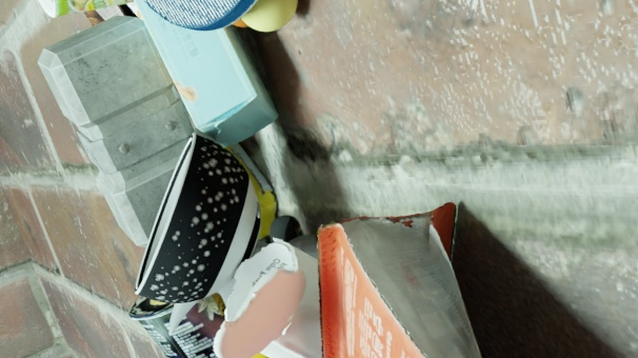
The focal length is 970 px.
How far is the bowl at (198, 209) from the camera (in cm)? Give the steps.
Endpoints: (226, 147), (168, 304)
Actual span ≈ 11.9 cm
Apparent span = √((226 - 168)² + (304 - 147)²) = 167 px
Distance = focal length × actual span / apparent span = 970 × 11.9 / 167 = 69.1 cm
